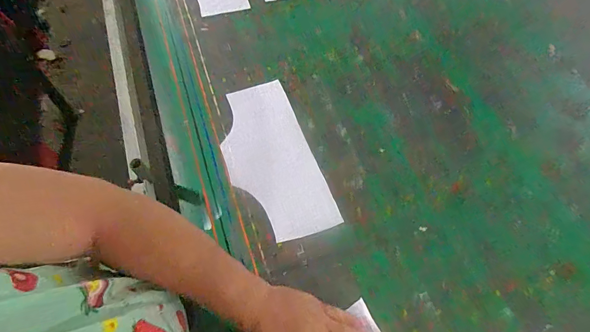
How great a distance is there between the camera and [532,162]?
0.73 metres

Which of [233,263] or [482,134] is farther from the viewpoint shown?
[482,134]

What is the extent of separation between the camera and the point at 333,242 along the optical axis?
58.1 centimetres

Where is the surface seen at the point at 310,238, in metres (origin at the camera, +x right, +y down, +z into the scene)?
(0.024, 0.116, 0.584)

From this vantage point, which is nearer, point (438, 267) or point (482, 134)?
point (438, 267)

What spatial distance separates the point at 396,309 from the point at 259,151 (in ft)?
1.10

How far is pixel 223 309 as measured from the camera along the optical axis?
1.538ft

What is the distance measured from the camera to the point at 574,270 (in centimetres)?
60.2

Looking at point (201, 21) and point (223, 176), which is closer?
point (223, 176)

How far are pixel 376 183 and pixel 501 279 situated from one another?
237 mm

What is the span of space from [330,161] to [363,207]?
108 mm

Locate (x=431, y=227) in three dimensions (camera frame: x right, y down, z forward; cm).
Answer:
(22.2, 10.1, 60.5)

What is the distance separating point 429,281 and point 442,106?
368 millimetres

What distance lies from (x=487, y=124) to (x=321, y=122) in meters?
0.35

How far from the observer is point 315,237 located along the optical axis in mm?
585

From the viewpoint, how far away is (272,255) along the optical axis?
57.4 centimetres

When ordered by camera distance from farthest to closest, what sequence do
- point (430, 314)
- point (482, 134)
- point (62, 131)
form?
point (62, 131), point (482, 134), point (430, 314)

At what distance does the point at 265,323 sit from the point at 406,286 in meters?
0.22

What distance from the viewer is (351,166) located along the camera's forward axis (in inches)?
26.17

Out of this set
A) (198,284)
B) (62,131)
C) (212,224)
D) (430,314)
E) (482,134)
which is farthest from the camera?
(62,131)

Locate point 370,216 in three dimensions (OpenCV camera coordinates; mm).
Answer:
(123, 83, 604)

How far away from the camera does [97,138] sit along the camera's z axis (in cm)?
177.5

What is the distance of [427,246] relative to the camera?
586 mm
